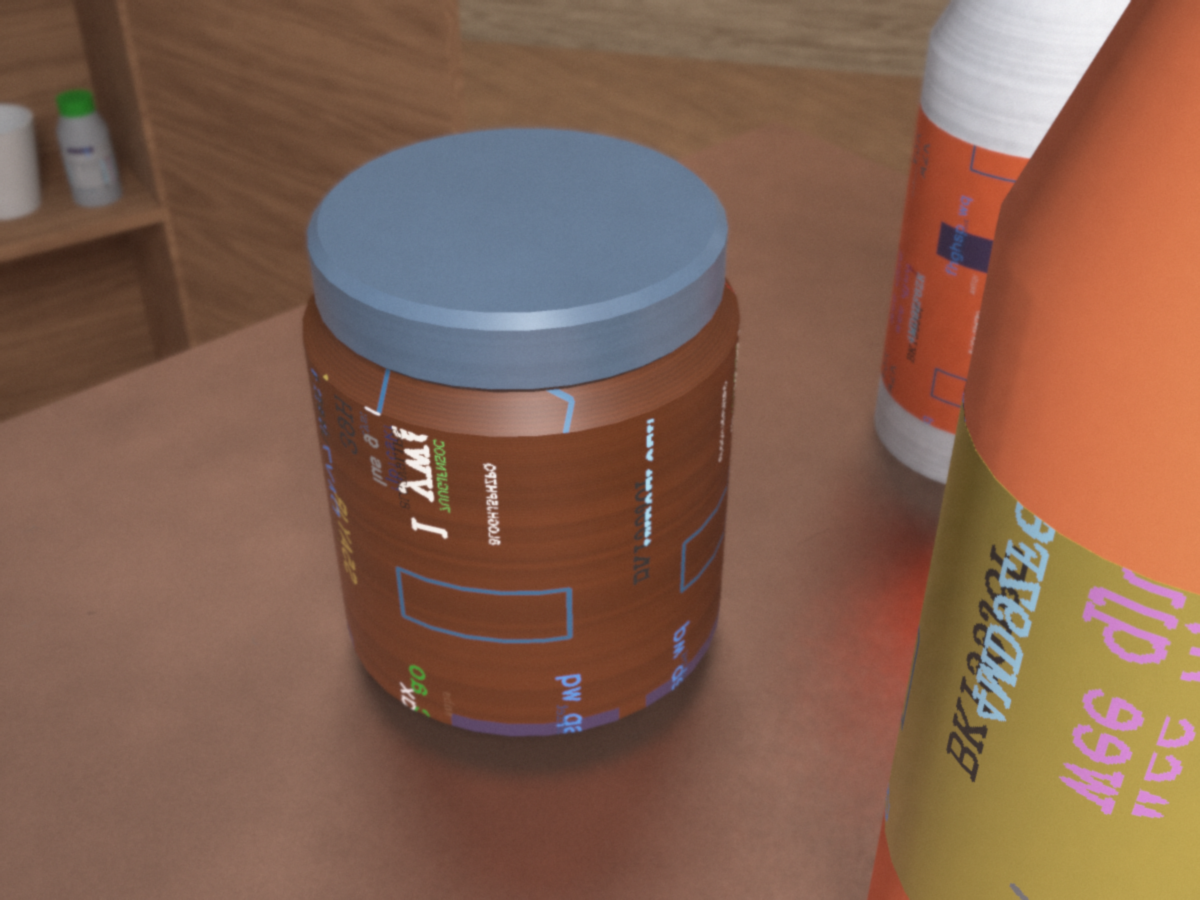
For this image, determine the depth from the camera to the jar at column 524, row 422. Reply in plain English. 22.0 centimeters from the camera.
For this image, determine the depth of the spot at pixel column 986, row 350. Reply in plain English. 15.0 centimeters from the camera.
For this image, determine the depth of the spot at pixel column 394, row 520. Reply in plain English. 23.9 centimeters from the camera.
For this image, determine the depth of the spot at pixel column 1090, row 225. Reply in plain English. 13.1 centimeters from the camera.
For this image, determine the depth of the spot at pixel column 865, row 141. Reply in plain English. 264.6 centimeters from the camera.
